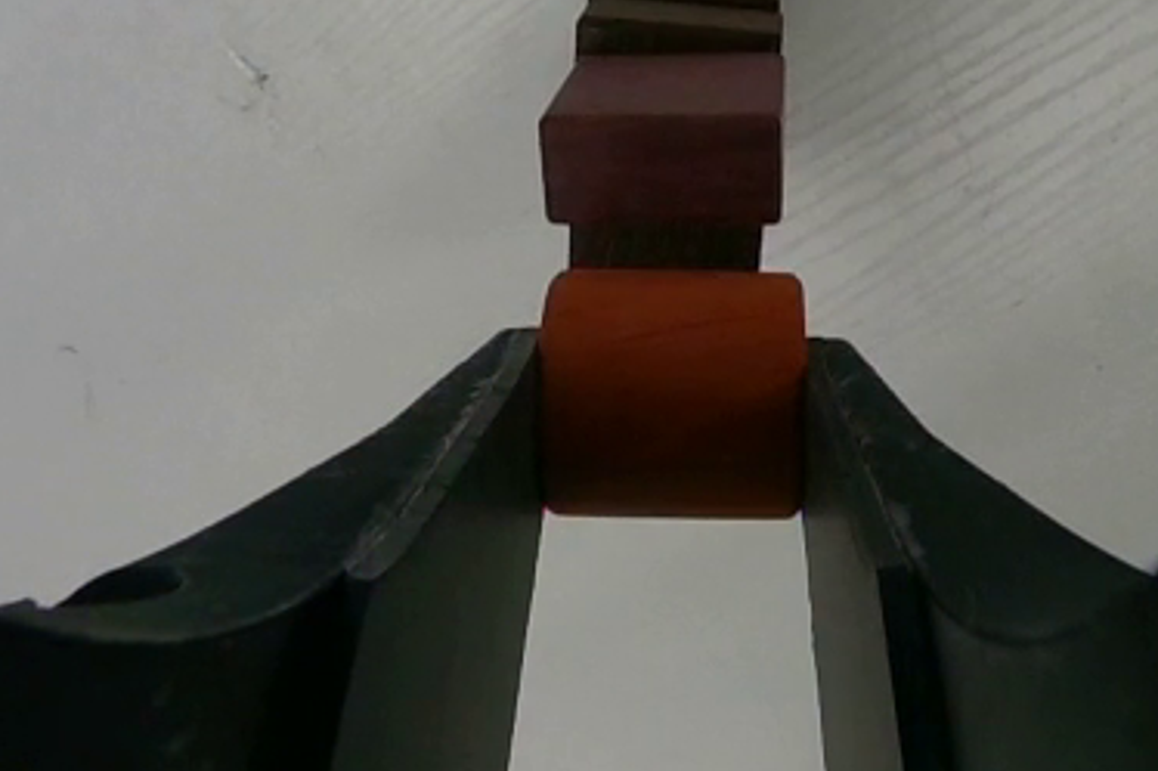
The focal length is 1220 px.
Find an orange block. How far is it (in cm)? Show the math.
Position in the image: (667, 366)
Edges: (673, 274), (673, 515)
Span in the image = 515 - 274 = 241 px
Physical span ≈ 2.8 cm
Distance from the camera = focal length · physical span / span in the image = 1220 · 2.8 / 241 = 14.2 cm
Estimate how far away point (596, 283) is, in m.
0.14
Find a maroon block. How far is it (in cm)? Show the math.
Position in the image: (654, 140)
Edges: (543, 139), (781, 139)
Span in the image = 781 - 543 = 238 px
Physical span ≈ 2.9 cm
Distance from the camera = focal length · physical span / span in the image = 1220 · 2.9 / 238 = 14.9 cm
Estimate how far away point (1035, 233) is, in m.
0.28
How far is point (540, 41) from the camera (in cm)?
26.6
